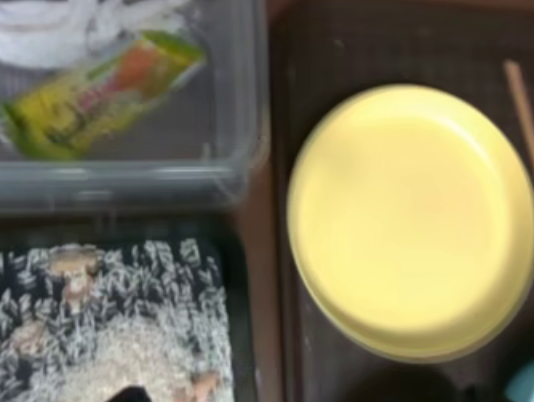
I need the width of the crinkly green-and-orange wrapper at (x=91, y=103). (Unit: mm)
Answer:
42
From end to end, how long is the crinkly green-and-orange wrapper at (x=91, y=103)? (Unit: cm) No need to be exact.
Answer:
13
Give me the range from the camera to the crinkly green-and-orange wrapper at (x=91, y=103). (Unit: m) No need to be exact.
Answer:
0.31
